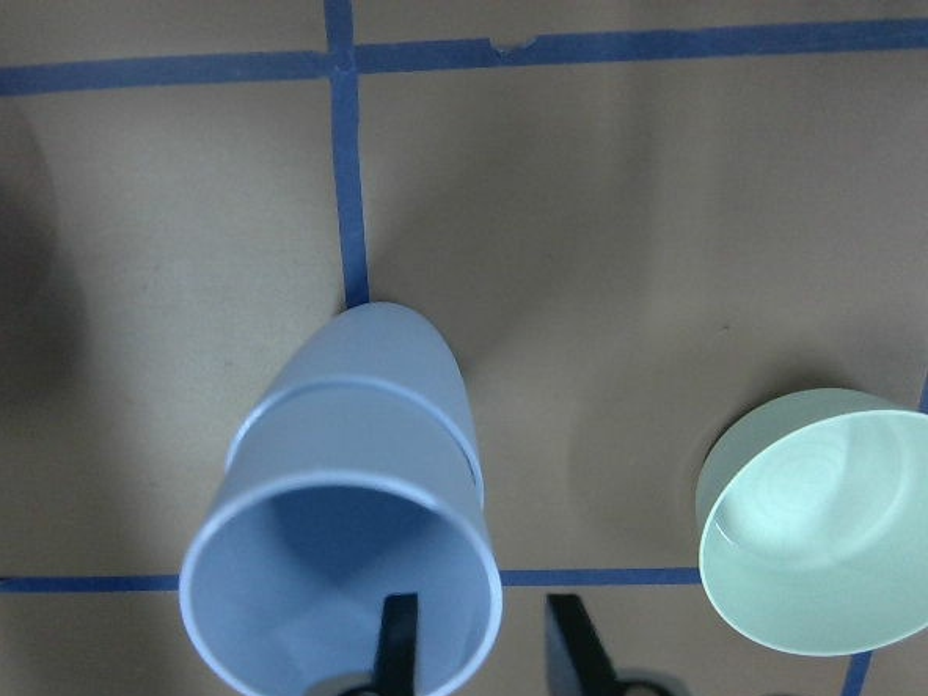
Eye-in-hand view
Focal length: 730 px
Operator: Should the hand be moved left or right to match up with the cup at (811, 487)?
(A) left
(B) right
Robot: (B) right
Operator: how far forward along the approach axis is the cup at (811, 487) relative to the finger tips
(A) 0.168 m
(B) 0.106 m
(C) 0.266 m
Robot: (A) 0.168 m
